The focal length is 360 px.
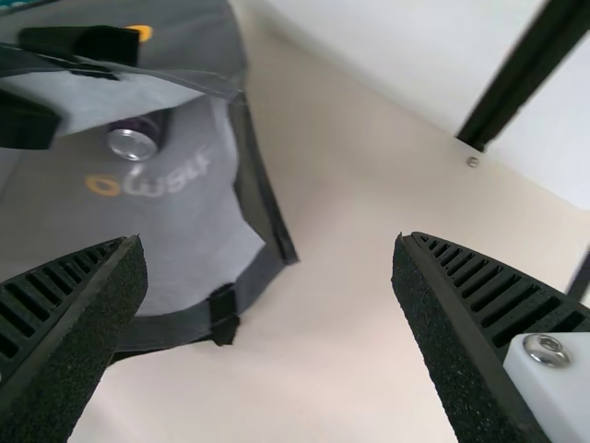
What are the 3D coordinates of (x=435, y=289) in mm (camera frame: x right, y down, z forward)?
(33, 16, 85)

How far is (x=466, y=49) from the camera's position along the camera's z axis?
35.7 cm

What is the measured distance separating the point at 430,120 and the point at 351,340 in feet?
0.968

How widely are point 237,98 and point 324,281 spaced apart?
28.5cm

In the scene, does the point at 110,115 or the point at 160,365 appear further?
the point at 160,365

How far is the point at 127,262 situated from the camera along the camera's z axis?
103 millimetres

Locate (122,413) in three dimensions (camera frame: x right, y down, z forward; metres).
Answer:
(-0.185, 0.204, 0.381)

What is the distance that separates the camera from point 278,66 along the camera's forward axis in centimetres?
51.8

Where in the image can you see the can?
(135, 138)

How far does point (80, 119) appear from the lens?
222 millimetres

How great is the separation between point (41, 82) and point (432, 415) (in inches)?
16.81

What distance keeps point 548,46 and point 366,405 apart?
14.76 inches

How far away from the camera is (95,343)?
0.084 m

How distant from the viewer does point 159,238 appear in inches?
14.68

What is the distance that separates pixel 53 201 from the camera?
1.141ft

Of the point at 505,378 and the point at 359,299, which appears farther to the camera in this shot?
the point at 359,299

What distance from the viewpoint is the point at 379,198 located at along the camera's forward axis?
0.444 meters

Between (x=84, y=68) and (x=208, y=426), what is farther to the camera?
(x=208, y=426)
